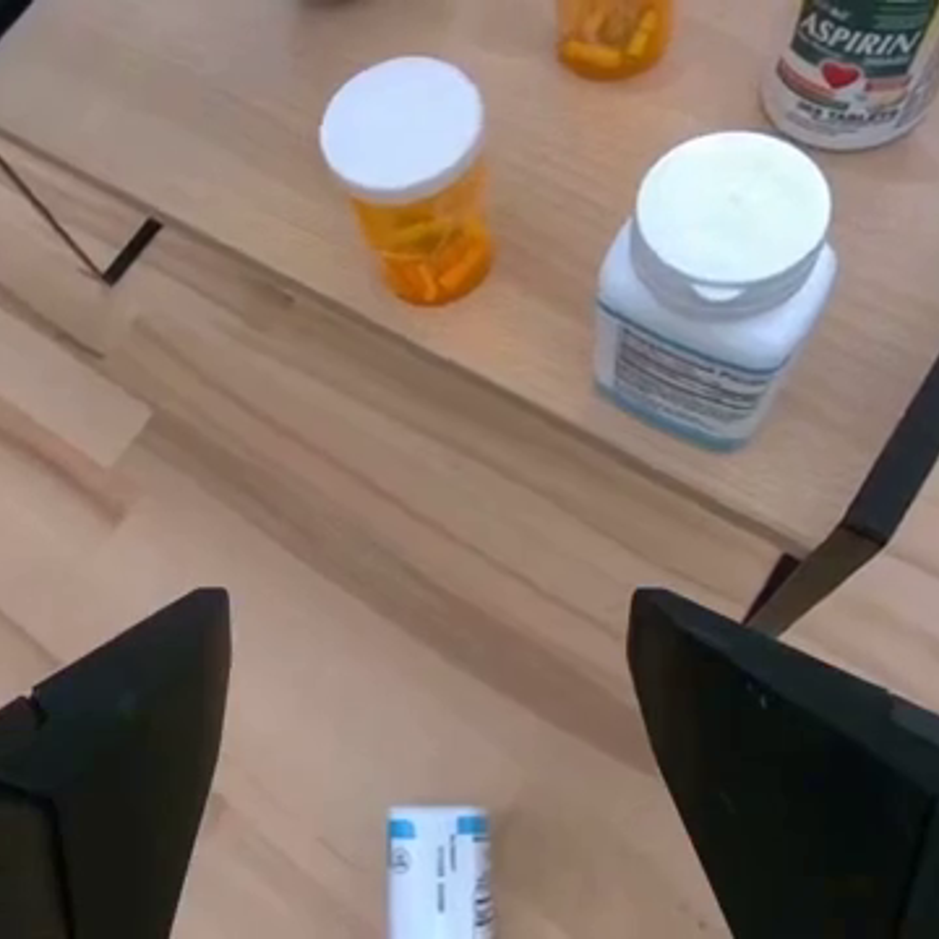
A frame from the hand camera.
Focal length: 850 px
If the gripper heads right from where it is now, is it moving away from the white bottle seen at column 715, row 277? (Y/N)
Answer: N
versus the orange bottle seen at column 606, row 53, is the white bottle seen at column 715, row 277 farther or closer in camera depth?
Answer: closer
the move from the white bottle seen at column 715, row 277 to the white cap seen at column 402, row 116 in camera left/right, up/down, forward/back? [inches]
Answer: left: 2.4 inches, up: 2.2 inches, forward: 2.2 inches
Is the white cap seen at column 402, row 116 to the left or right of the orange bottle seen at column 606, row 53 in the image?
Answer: left
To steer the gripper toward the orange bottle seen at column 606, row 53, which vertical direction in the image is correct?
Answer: up
